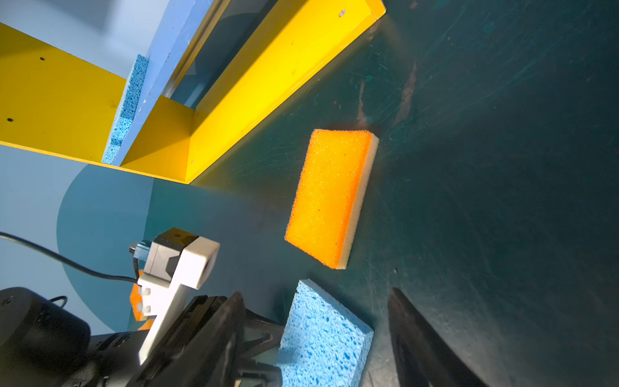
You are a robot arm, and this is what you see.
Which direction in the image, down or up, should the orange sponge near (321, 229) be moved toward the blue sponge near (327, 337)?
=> Down.
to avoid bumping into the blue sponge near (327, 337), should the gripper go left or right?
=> Left.
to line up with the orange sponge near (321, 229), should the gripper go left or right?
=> Right.
